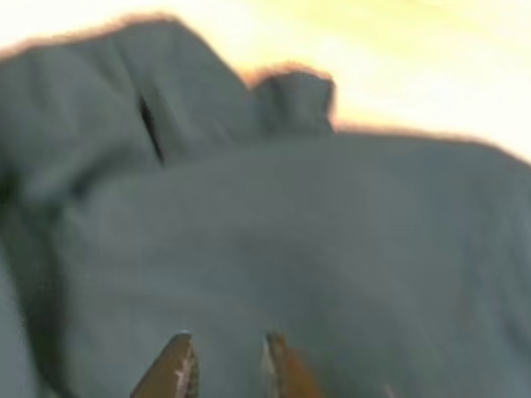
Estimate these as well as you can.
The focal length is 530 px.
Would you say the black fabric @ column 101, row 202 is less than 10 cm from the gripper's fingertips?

No.

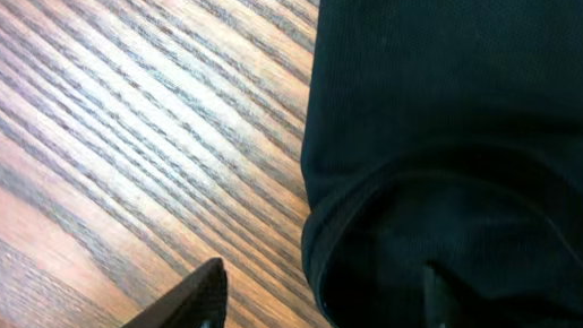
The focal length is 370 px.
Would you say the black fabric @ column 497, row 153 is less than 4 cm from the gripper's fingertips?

No.

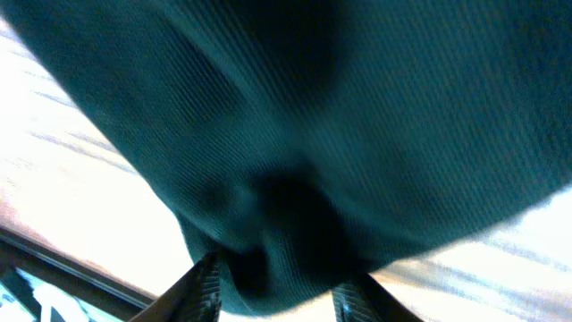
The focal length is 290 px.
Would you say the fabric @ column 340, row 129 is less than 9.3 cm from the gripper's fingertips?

Yes.

